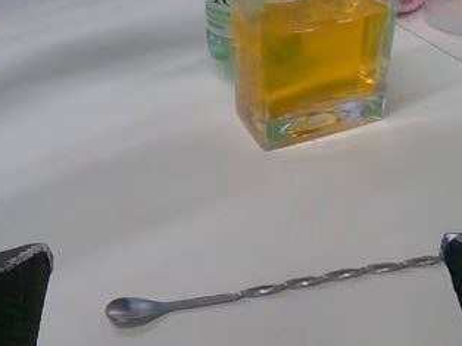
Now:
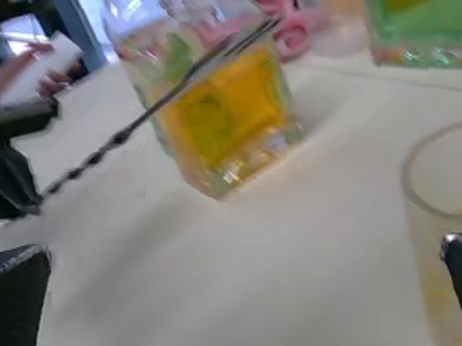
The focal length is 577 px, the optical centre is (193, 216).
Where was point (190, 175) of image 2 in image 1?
[245, 110]
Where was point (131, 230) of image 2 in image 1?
[160, 145]
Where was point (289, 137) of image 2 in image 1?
[366, 107]
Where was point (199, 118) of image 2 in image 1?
[277, 48]
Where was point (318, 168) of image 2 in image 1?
[385, 155]
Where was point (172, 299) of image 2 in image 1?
[180, 245]
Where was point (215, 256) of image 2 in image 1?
[241, 213]
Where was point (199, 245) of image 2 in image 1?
[228, 192]
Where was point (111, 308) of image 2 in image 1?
[110, 227]
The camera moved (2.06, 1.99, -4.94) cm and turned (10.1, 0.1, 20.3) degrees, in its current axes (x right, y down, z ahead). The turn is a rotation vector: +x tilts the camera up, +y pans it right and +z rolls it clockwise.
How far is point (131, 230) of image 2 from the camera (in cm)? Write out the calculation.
Same point in image 1: (160, 145)
Lens distortion: small
Corrected for the turn = (160, 145) rotated by (-10.1, -0.1, -20.3) degrees = (154, 261)
Parallax in y = 261 - 230 = 31 px
Pixels from centre = 261 - 216 = 45 px
Depth = (focal length · move down - pixels from centre · move ahead) / parallax = (577 · 1.99 - 45 · (-4.94)) / 31 = (1148.23 - (-222.3)) / 31 = 1370.53 / 31 = 44.2 cm
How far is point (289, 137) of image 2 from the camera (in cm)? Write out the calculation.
Same point in image 1: (366, 107)
Lens distortion: small
Corrected for the turn = (366, 107) rotated by (-10.1, -0.1, -20.3) degrees = (331, 157)
Parallax in x = 331 - 289 = 42 px
Pixels from centre = 331 - 193 = 138 px
Depth = (focal length · move right - pixels from centre · move ahead) / parallax = (577 · 2.06 - 138 · (-4.94)) / 42 = (1188.62 - (-681.72)) / 42 = 1870.34 / 42 = 44.5 cm
